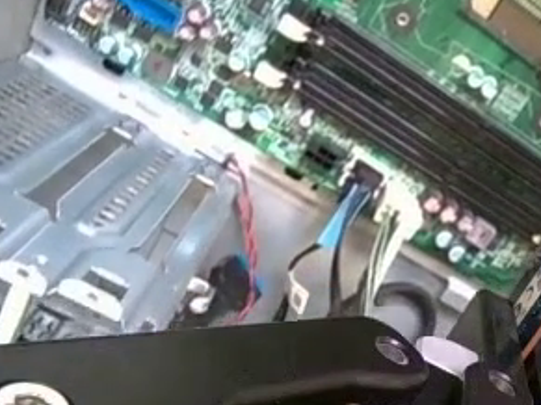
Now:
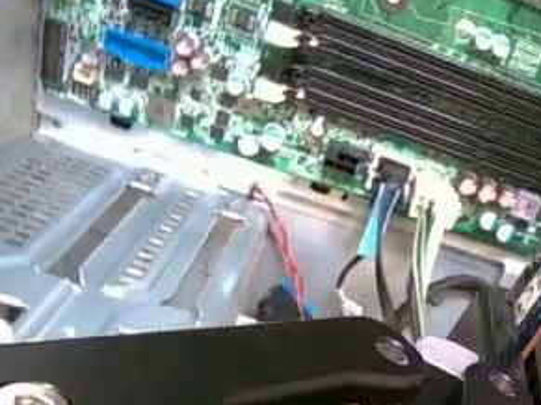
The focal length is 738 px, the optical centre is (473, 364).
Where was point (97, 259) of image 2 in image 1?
[74, 195]
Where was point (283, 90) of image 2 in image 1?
[281, 77]
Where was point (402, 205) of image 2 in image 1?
[369, 208]
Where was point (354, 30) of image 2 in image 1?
[360, 40]
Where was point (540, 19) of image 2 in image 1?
[529, 72]
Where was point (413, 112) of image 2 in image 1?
[398, 126]
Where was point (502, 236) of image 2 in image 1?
[453, 256]
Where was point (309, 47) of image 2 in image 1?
[315, 45]
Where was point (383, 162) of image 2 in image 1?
[360, 165]
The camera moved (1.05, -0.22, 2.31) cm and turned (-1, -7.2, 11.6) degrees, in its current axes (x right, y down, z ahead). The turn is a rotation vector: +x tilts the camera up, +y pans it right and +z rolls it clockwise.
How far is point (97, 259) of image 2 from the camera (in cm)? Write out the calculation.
Same point in image 1: (74, 195)
Lens distortion: small
Corrected for the turn = (74, 195) rotated by (1, 7.2, -11.6) degrees = (160, 262)
Parallax in x = 160 - 97 = 63 px
Pixels from centre = 160 - 473 = -313 px
Depth = (focal length · move right - pixels from centre · move ahead) / parallax = (738 · 1.05 - (-313) · 2.31) / 63 = (774.9 - (-723.03)) / 63 = 1497.93 / 63 = 23.8 cm
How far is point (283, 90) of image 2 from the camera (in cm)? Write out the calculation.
Same point in image 1: (281, 77)
Lens distortion: small
Corrected for the turn = (281, 77) rotated by (1, 7.2, -11.6) degrees = (323, 105)
Parallax in x = 323 - 283 = 40 px
Pixels from centre = 323 - 473 = -150 px
Depth = (focal length · move right - pixels from centre · move ahead) / parallax = (738 · 1.05 - (-150) · 2.31) / 40 = (774.9 - (-346.5)) / 40 = 1121.4 / 40 = 28.0 cm
